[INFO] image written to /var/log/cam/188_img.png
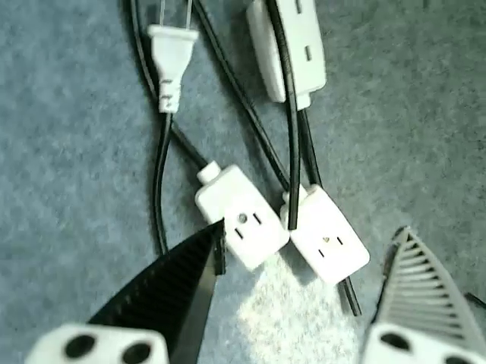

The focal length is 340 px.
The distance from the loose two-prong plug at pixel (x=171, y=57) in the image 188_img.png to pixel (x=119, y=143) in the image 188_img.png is 54 millimeters.
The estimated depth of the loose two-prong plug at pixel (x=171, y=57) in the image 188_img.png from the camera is 170 millimeters.
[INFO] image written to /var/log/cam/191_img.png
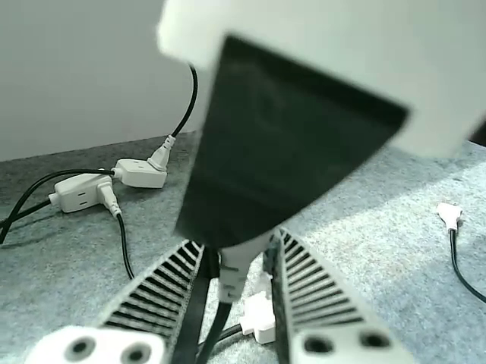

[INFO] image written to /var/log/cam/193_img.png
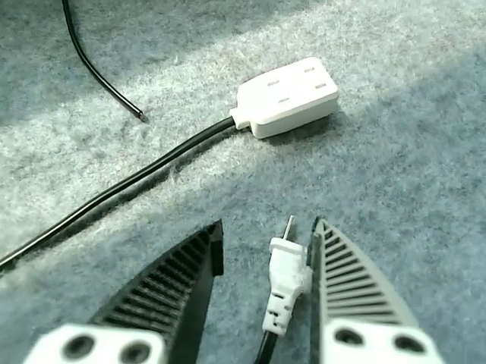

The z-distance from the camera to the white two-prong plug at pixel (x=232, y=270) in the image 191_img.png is 117 millimeters.
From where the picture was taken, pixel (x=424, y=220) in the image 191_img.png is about 378 millimeters away.
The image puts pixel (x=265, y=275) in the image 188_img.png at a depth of 213 millimeters.
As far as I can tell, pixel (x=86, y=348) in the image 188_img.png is 73 millimeters from the camera.
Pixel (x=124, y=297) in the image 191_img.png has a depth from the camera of 89 millimeters.
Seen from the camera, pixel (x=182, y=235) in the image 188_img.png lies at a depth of 201 millimeters.
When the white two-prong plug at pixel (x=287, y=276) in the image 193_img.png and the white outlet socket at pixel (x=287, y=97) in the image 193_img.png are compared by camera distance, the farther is the white outlet socket.
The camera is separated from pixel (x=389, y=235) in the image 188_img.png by 221 millimeters.
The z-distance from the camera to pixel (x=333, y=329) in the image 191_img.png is 76 millimeters.
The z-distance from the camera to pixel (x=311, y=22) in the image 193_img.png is 239 millimeters.
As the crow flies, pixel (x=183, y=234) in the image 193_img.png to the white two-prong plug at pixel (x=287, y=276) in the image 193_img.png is 52 millimeters.
